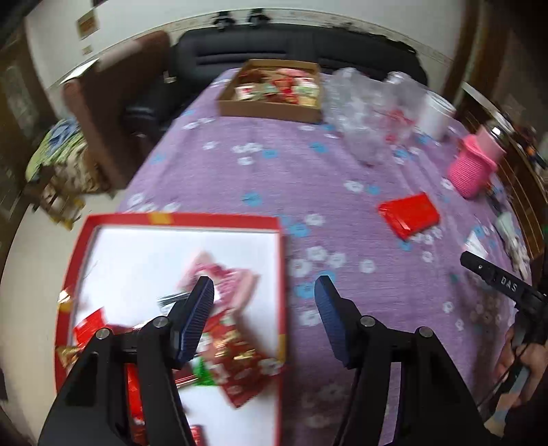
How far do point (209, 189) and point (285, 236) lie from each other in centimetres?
12.1

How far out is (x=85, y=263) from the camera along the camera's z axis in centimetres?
20.2

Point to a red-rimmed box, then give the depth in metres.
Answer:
(178, 220), 0.222 metres

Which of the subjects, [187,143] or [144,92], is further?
[144,92]

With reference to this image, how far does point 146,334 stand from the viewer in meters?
0.063

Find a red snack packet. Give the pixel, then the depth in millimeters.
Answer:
[409,214], 241 millimeters

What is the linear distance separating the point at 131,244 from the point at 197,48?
149.4 cm

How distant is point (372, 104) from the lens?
1.081 ft

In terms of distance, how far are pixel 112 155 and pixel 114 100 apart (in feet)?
1.133

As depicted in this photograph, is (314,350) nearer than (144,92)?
Yes

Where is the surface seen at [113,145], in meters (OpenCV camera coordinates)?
(-0.921, -0.484, 0.980)

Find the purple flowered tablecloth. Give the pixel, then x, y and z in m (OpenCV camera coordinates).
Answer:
(291,172), at (0.039, -0.076, 0.296)

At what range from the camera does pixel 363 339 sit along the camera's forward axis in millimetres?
65

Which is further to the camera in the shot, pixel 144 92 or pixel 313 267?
pixel 144 92

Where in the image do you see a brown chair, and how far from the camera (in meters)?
[113, 103], 0.842 meters

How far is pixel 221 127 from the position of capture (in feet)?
1.153

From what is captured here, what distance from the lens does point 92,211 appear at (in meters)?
1.200

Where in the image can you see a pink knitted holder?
(474, 165)

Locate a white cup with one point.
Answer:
(437, 115)

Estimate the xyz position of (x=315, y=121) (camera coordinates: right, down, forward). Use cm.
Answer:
(9.6, -19.5, 35.7)

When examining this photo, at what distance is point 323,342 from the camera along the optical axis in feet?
0.592

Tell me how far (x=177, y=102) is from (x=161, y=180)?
3.705ft

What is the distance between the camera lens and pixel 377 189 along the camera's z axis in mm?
282
